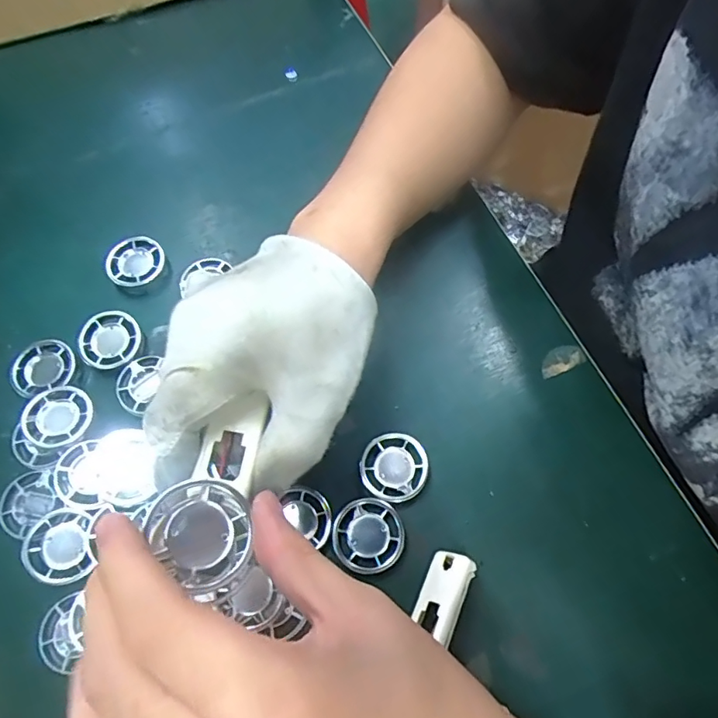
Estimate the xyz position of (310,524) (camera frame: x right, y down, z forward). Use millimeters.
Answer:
(-27, 91, 288)

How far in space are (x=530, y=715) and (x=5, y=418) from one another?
0.34 metres

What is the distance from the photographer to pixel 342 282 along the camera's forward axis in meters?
0.23

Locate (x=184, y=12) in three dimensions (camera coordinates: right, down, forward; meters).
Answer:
(-0.162, -0.322, 0.485)

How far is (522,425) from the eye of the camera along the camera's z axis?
0.32 metres

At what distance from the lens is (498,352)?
33.8 centimetres

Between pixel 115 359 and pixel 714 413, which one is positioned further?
pixel 115 359

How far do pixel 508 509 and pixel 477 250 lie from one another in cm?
17.9

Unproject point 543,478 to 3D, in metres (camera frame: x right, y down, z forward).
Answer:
(0.109, 0.071, 0.308)

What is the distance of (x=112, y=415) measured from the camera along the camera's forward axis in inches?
12.36

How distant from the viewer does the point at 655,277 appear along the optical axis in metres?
0.27

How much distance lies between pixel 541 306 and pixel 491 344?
0.158 feet

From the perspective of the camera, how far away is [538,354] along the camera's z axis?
33.7 cm

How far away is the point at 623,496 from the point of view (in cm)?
30.2

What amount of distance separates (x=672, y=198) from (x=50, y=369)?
36.3 centimetres

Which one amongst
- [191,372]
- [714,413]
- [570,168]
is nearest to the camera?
[191,372]

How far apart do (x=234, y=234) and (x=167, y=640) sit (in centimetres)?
29.6

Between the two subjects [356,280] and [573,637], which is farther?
[573,637]

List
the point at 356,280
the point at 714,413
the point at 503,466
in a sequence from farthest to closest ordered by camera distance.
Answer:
the point at 503,466 > the point at 714,413 > the point at 356,280

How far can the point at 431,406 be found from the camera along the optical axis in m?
0.33

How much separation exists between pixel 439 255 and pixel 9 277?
0.996 feet

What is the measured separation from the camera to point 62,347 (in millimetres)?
335

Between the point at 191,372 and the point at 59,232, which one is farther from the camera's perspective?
the point at 59,232
